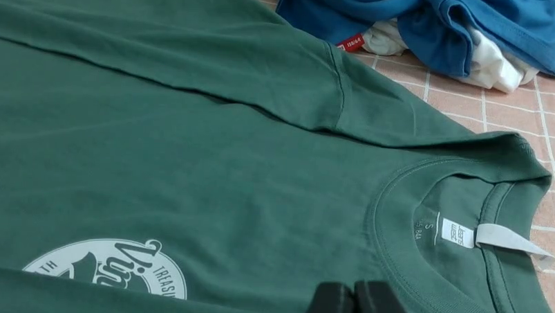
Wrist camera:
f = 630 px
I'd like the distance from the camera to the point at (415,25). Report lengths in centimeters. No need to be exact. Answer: around 52 cm
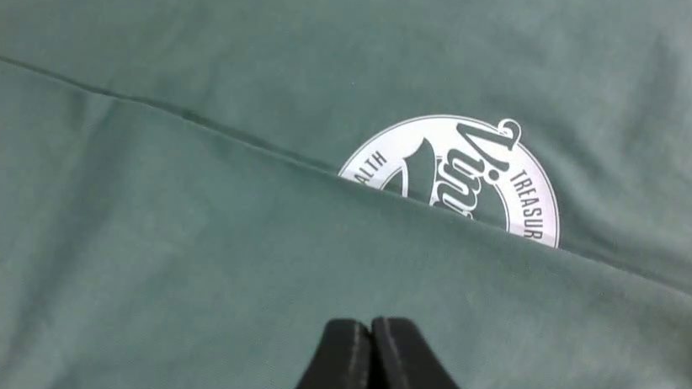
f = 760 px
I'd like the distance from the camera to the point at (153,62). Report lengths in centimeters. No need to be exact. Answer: around 32 cm
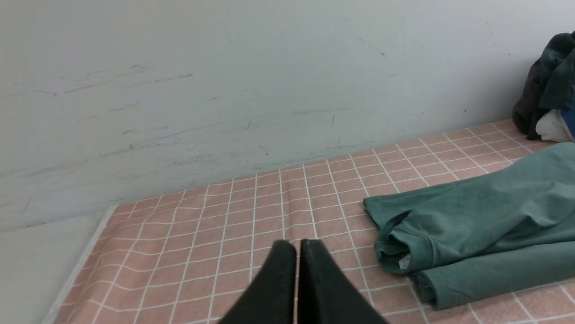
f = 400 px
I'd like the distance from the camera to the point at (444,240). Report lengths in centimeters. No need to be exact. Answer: around 45 cm
